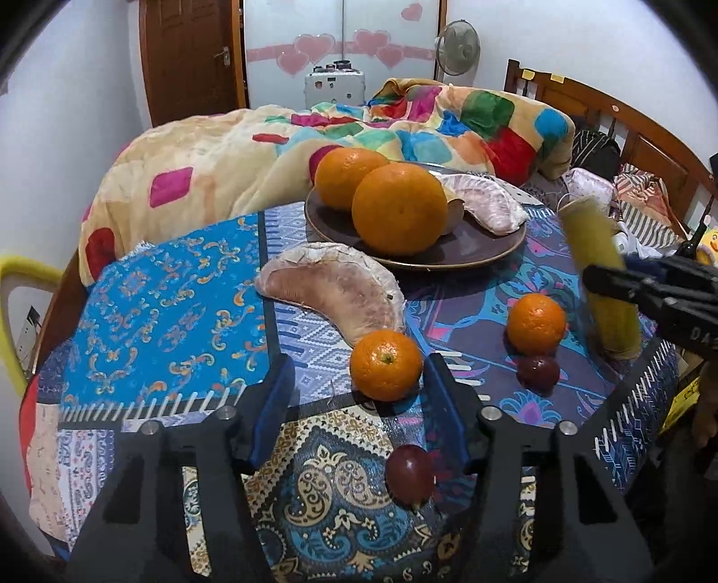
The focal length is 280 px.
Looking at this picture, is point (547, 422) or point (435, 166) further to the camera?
point (435, 166)

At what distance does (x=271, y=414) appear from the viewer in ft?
0.266

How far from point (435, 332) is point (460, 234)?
0.330 feet

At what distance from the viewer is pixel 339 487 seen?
0.095 meters

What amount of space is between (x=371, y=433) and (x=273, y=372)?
54 mm

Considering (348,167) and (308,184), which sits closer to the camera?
(348,167)

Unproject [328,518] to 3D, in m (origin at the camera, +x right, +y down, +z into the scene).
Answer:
(-0.013, 0.095, 0.084)

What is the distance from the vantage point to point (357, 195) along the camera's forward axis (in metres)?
0.166

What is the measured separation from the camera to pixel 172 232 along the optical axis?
1.232 ft

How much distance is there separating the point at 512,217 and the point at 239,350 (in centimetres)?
22.4

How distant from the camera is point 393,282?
0.149 m

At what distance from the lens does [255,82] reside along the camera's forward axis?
138.5 cm

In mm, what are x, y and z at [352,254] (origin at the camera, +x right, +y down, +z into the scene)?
(-5, -20, 158)

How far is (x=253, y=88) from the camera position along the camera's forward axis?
1.416 meters

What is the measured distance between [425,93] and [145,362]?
0.952 m

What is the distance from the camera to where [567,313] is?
0.161 metres

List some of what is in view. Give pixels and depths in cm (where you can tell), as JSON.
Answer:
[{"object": "colourful blanket", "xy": [251, 152], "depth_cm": 43.9}, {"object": "yellow chair", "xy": [17, 278]}, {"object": "small orange", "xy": [385, 364], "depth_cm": 11.3}, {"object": "pomelo segment", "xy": [334, 287], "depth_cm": 15.7}, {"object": "dark red grape", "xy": [409, 477], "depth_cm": 8.7}]
